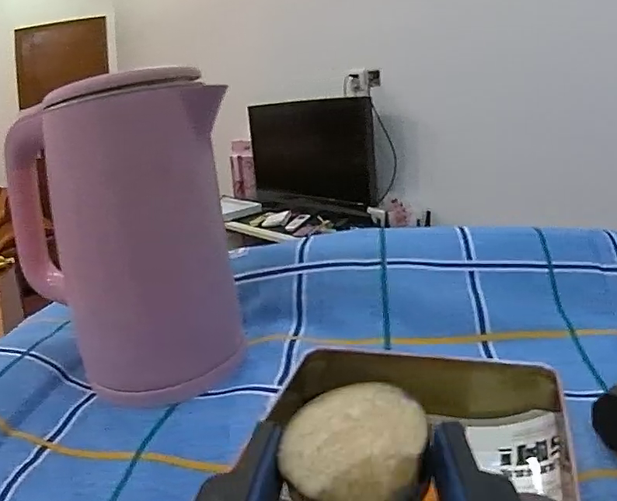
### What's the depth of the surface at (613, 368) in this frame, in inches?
approx. 11.6 in

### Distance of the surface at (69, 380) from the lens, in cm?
approx. 34.5 cm

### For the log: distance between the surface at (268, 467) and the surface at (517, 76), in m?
approx. 1.607 m

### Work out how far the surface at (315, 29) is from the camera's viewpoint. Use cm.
approx. 203.0 cm

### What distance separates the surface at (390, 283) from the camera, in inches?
approx. 16.1 in

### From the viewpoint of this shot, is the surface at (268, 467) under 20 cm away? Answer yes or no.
yes

